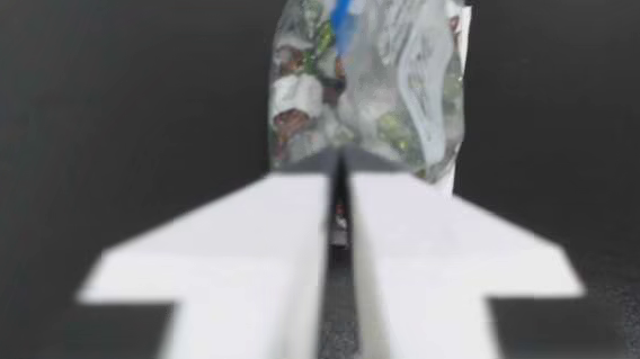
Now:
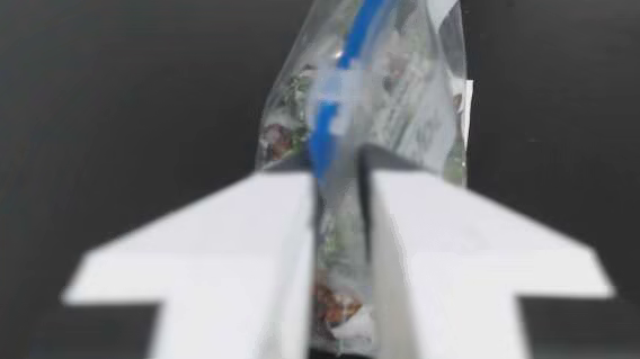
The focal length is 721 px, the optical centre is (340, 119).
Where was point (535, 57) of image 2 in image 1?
out of view
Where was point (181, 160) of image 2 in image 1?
[200, 77]
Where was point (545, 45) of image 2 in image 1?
out of view
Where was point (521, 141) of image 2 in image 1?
[515, 62]
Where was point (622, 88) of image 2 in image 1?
[611, 15]
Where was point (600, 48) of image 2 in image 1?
out of view
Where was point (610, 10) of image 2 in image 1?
out of view
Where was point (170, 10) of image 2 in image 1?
out of view
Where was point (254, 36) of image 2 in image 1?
out of view
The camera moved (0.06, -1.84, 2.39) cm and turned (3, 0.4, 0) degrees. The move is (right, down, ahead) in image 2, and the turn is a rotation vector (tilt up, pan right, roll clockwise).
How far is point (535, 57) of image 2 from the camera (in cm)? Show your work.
In image 1: out of view, so can't triangulate
Depth ≈ 33.0 cm
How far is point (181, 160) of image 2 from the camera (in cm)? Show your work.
In image 1: (200, 77)
Lens distortion: small
Without the rotation = (200, 77) rotated by (-3, -0.4, 0) degrees = (195, 115)
Shift in y = 115 - 160 = -45 px
Pixels from centre = 115 - 119 = -4 px
Depth = (focal length × move down - pixels from centre × move ahead) / shift = (721 × (-1.84) - (-4) × 2.39) / (-45) = (-1326.64 - (-9.56)) / (-45) = -1317.08 / (-45) = 29.3 cm
